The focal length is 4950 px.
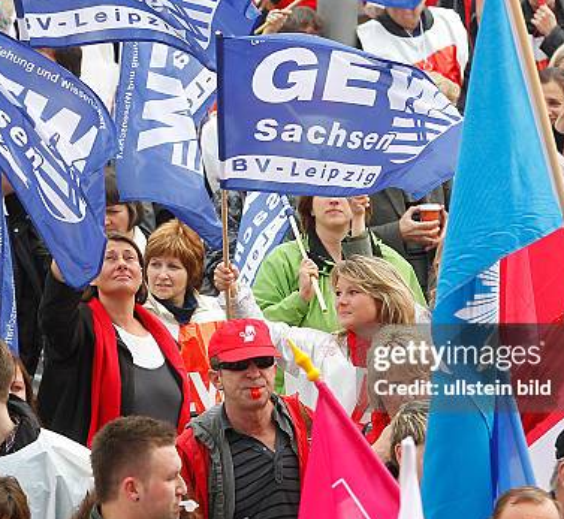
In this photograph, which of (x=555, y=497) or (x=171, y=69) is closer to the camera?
(x=555, y=497)

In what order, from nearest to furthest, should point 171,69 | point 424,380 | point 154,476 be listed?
point 154,476, point 424,380, point 171,69

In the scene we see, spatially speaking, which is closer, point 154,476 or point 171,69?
point 154,476

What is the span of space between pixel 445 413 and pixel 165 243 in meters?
4.60

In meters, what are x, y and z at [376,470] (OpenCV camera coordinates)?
(0.27, 0.61, 14.21)

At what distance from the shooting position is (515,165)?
1622 cm

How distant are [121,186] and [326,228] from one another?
1.00m

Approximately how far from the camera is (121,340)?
1822 cm

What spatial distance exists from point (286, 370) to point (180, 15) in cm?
148

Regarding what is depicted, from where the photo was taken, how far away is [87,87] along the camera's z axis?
1871 cm

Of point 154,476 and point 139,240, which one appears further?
point 139,240

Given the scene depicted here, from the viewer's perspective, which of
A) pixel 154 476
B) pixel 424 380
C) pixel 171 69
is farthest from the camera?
pixel 171 69

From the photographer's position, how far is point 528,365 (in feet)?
56.7

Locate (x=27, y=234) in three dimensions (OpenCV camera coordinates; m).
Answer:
(-1.11, -0.11, 21.64)

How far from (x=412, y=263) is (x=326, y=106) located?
3377mm

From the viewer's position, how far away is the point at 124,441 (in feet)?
48.2

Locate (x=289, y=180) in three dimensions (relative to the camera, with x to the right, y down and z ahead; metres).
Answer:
(0.03, -0.29, 18.31)

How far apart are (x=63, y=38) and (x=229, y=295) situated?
119cm

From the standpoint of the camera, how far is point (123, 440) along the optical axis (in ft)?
48.2

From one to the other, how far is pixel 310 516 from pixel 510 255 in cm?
347

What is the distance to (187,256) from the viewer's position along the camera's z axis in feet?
67.1

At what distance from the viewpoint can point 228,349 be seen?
656 inches

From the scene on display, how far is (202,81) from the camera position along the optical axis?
2109cm
